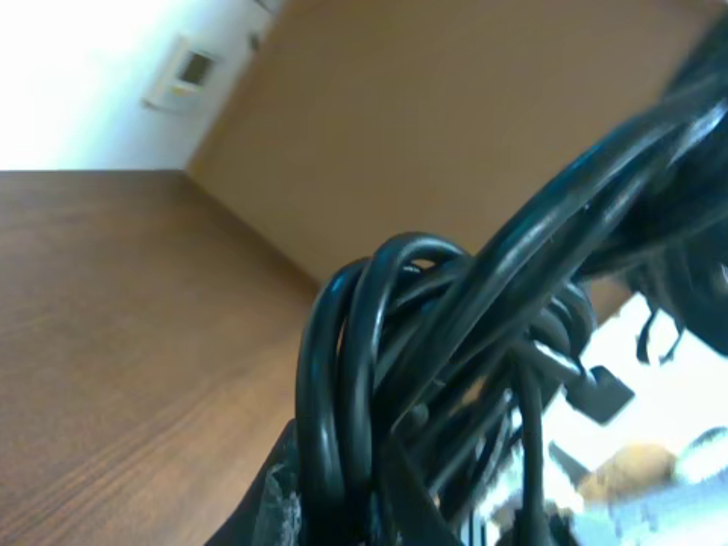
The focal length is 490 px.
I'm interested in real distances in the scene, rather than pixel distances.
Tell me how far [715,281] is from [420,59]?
2.637ft

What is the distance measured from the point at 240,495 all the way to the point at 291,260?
0.617m

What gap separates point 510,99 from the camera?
0.883 meters

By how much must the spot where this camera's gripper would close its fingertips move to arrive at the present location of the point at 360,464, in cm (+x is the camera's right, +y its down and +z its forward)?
(0.3, -0.2, -1.5)

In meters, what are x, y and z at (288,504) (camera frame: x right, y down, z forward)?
(-0.010, 0.030, 0.063)

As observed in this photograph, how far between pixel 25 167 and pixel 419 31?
68.4 cm

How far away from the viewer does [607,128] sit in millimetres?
855

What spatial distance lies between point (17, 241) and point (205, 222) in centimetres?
38.3

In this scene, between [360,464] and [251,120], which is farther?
[251,120]

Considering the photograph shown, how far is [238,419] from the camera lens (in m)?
0.550

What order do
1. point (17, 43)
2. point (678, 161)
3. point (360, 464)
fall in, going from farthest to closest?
1. point (17, 43)
2. point (678, 161)
3. point (360, 464)

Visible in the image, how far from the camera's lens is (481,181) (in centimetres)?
92.2

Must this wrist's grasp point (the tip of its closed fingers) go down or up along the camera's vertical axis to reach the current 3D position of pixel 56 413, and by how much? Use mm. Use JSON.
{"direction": "down", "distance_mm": 87}

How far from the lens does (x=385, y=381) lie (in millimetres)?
93

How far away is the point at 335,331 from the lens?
0.299ft

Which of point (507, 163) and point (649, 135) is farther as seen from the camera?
point (507, 163)

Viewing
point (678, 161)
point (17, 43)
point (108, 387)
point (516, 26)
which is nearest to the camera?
point (678, 161)

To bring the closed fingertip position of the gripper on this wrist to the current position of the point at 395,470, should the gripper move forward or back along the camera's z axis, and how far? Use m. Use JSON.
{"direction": "back", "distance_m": 0.023}

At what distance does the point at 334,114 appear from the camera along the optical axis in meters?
0.967

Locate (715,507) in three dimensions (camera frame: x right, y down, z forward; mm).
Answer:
(305, 204, 432)

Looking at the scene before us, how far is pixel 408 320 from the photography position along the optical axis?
0.102 metres

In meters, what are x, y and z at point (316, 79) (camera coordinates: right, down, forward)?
(-0.094, -0.380, 0.964)

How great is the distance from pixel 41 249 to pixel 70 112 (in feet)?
0.724

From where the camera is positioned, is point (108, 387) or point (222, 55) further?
point (222, 55)

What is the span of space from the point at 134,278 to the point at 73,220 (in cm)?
11.9

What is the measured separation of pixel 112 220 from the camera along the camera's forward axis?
0.714 meters

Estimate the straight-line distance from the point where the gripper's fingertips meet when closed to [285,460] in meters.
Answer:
0.022
